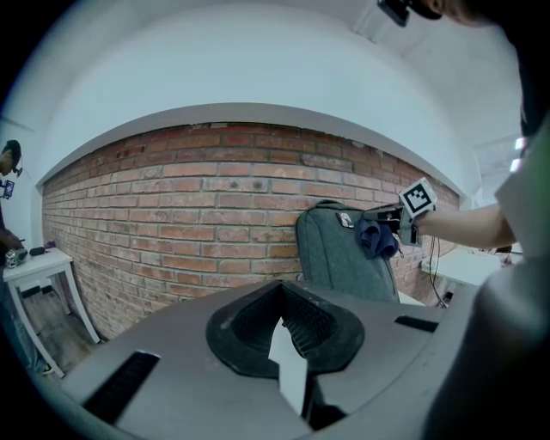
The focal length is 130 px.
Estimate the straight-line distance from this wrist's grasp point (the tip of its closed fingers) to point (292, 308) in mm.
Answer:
27

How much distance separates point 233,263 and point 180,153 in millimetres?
470

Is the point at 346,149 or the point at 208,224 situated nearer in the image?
the point at 208,224

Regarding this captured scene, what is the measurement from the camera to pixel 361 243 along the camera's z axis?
315 millimetres

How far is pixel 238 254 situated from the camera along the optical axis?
1.446 feet

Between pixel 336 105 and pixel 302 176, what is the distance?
28.2 centimetres

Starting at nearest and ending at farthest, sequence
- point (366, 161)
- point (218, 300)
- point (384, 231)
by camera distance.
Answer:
point (218, 300) → point (384, 231) → point (366, 161)

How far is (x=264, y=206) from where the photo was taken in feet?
1.481

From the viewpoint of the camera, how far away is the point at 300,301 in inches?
3.15

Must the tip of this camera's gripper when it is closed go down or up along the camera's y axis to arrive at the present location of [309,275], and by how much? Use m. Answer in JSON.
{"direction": "down", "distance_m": 0.075}

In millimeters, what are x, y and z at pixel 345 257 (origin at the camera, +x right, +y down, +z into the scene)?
(166, 92, 280)

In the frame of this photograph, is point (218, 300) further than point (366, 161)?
No

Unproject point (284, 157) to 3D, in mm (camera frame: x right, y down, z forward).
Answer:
(32, -230, 457)

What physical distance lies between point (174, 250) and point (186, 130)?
1.569 ft

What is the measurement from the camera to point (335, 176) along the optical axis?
48.8cm

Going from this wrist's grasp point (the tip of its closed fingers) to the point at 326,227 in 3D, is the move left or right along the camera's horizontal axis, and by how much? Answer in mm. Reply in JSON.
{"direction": "right", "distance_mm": 133}

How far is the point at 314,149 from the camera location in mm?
472

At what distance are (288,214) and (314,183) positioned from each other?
0.519 ft

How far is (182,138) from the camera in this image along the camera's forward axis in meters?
0.399

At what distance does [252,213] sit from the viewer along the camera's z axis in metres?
0.446

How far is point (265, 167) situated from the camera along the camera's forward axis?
448 mm

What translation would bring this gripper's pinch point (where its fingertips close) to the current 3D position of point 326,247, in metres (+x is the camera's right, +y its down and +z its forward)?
(0.114, 0.018, 0.191)

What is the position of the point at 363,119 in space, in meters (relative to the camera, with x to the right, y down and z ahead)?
(0.311, -0.359, 0.343)

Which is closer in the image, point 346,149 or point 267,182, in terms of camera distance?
point 267,182

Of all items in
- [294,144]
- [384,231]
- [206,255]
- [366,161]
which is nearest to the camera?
[384,231]

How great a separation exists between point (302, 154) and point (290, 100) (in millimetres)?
200

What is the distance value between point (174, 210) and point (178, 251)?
15.1cm
